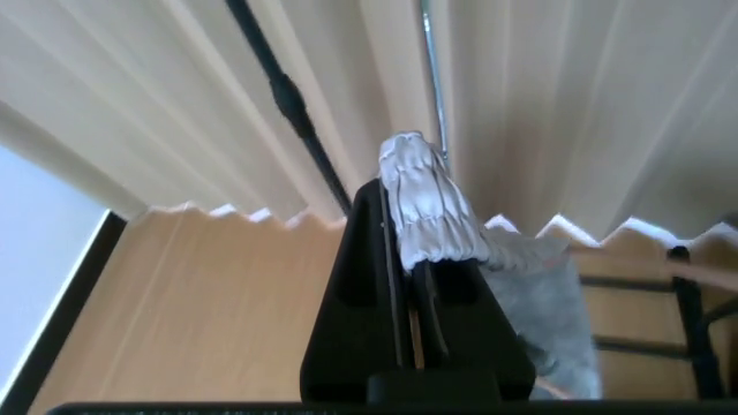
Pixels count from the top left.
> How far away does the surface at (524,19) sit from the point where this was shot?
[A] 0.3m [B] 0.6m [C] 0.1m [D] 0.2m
[B] 0.6m
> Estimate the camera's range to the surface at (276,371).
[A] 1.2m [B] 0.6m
[A] 1.2m
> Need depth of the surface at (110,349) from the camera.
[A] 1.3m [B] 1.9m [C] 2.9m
[A] 1.3m
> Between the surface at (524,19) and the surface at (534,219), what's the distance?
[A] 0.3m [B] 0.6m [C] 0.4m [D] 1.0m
[B] 0.6m
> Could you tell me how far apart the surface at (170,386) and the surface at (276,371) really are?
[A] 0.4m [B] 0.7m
[A] 0.4m
